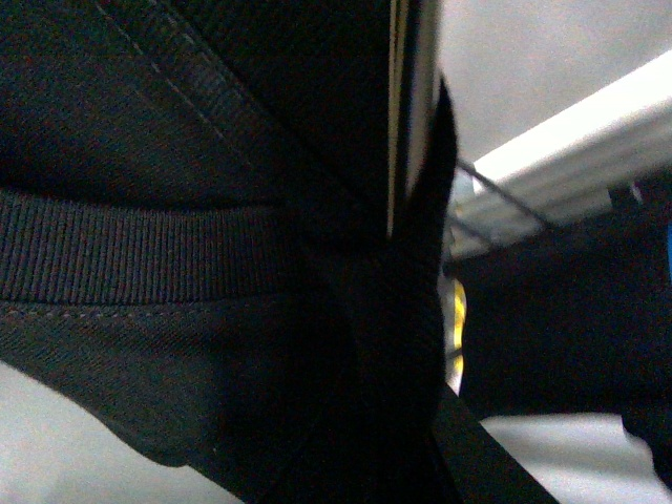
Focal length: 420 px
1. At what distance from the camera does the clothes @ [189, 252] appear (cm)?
I'd estimate 9.3 centimeters.
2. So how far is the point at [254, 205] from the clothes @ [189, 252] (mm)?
Looks like 18 millimeters.
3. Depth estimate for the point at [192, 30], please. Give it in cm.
Close to 6.8 centimeters.
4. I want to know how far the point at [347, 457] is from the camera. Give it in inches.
2.5 inches.
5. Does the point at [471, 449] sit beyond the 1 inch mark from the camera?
yes
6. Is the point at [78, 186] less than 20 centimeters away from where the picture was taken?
yes
